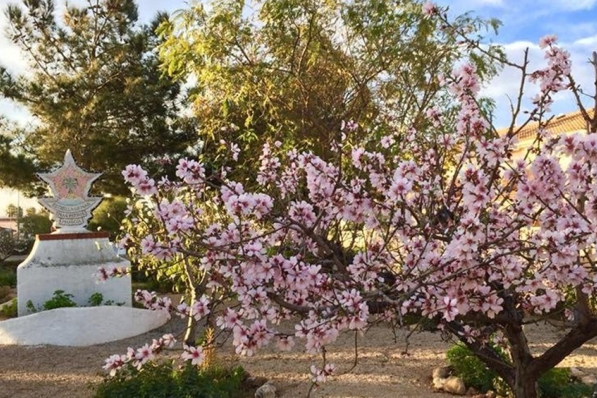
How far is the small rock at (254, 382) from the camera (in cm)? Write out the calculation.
Edges: (244, 380), (267, 381)
Actual span: about 20.6 cm
Span in pixels = sqrt((267 - 244)^2 + (381 - 380)^2) = 23 px
Focal length: about 660 px
Distance = focal length * actual span / span in pixels = 660 * 20.6 / 23 = 591.1 cm
